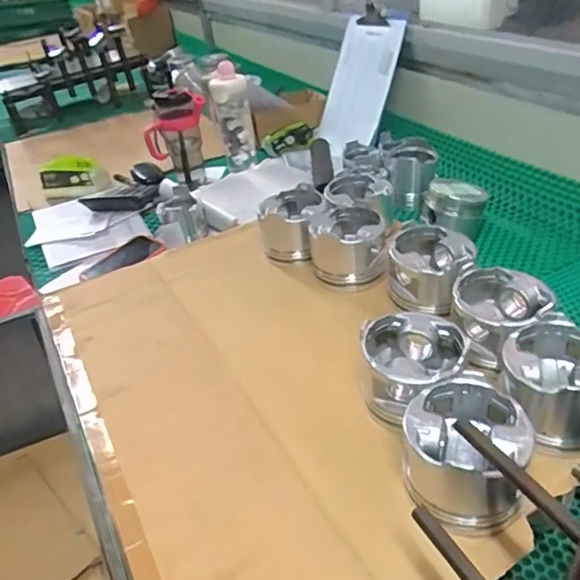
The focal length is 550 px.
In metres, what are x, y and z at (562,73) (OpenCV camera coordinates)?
(0.573, -0.454, 1.156)

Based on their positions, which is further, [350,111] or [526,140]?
[350,111]

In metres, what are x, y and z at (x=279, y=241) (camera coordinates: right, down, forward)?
(-0.015, -0.073, 0.827)

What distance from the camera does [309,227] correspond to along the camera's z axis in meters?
0.772

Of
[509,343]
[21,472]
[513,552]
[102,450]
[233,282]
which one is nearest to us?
[513,552]

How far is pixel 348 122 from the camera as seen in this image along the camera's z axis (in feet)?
4.791

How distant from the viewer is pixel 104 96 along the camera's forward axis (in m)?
2.378

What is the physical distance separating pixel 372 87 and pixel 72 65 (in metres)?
1.504

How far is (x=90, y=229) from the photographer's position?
1177 mm

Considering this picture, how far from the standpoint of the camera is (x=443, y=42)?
1.236 meters

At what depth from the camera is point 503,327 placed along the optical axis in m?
0.563

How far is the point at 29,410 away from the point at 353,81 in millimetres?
1170

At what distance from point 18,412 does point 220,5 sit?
79.03 inches

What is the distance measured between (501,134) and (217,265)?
2.622 feet

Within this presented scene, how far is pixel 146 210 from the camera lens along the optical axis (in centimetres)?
120.1

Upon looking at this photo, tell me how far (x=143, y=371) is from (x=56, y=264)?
0.511 metres

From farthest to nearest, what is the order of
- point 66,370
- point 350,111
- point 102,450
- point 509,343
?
point 350,111 → point 66,370 → point 102,450 → point 509,343

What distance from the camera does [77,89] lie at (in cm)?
227.5

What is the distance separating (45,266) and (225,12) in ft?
5.989

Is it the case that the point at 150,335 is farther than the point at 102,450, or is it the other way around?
the point at 150,335

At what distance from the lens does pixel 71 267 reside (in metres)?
1.108

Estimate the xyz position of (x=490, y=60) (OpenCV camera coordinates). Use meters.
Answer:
(0.439, -0.502, 1.202)

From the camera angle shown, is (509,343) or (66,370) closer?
(509,343)
